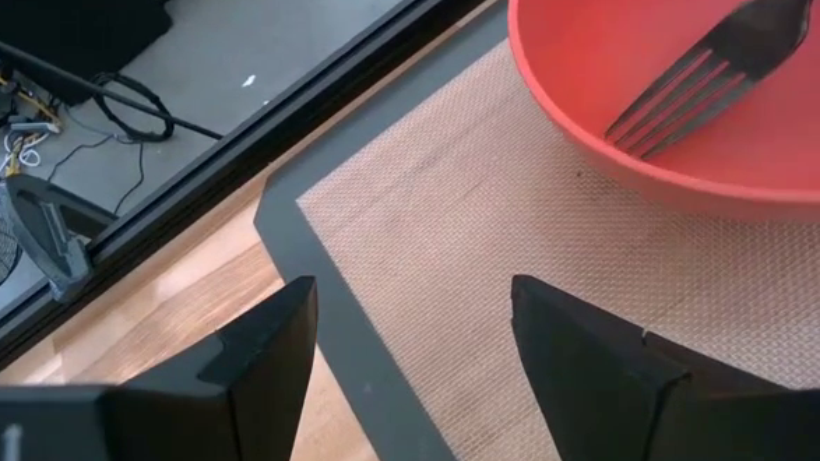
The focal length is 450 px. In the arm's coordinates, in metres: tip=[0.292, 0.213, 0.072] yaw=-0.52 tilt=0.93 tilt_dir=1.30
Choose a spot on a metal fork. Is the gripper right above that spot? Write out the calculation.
Metal fork: pixel (753, 41)
Spot straight below the gripper: (470, 372)
Error right in the picture ≈ 0.118 m
Error up in the picture ≈ 0.099 m
Picture right, in the arm's axes = (cos(yaw), sin(yaw)) = (cos(-0.52), sin(-0.52)) = (0.868, -0.497)
Picture up, in the arm's axes = (-sin(yaw), cos(yaw)) = (0.497, 0.868)
Move = error right × picture right + error up × picture up = 0.118 × (0.868, -0.497) + 0.099 × (0.497, 0.868) = (0.152, 0.027) m
New position = tip + move = (0.292, 0.213) + (0.152, 0.027) = (0.444, 0.240) m
Distance to move = √(0.152² + 0.027²) = 0.154 m
Lined up (within 0.02 m)? 0.154 ≥ 0.02, so no
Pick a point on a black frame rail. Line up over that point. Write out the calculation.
Black frame rail: pixel (411, 25)
Spot straight below the gripper: (470, 372)
Error right in the picture ≈ -0.009 m
Error up in the picture ≈ 0.180 m
Picture right, in the arm's axes = (cos(yaw), sin(yaw)) = (cos(-0.52), sin(-0.52)) = (0.868, -0.497)
Picture up, in the arm's axes = (-sin(yaw), cos(yaw)) = (0.497, 0.868)
Move = error right × picture right + error up × picture up = -0.009 × (0.868, -0.497) + 0.180 × (0.497, 0.868) = (0.082, 0.161) m
New position = tip + move = (0.292, 0.213) + (0.082, 0.161) = (0.374, 0.374) m
Distance to move = √(0.082² + 0.161²) = 0.181 m
Already lined up (within 0.02 m)? 0.181 ≥ 0.02, so no
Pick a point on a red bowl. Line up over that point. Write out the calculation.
Red bowl: pixel (606, 20)
Spot straight below the gripper: (470, 372)
Error right in the picture ≈ 0.077 m
Error up in the picture ≈ 0.128 m
Picture right, in the arm's axes = (cos(yaw), sin(yaw)) = (cos(-0.52), sin(-0.52)) = (0.868, -0.497)
Picture up, in the arm's axes = (-sin(yaw), cos(yaw)) = (0.497, 0.868)
Move = error right × picture right + error up × picture up = 0.077 × (0.868, -0.497) + 0.128 × (0.497, 0.868) = (0.130, 0.073) m
New position = tip + move = (0.292, 0.213) + (0.130, 0.073) = (0.422, 0.286) m
Distance to move = √(0.130² + 0.073²) = 0.149 m
Already lined up (within 0.02 m)? 0.149 ≥ 0.02, so no
